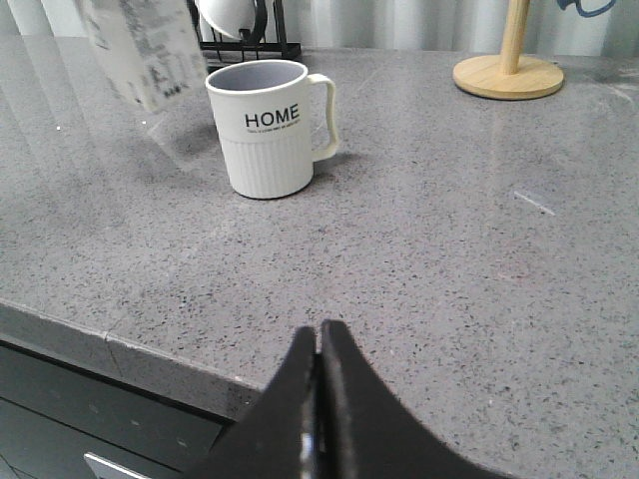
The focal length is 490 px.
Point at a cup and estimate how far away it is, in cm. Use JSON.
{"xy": [261, 97], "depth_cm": 36.5}
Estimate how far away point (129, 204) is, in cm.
43.7
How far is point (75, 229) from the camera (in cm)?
41.1
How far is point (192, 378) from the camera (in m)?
0.287
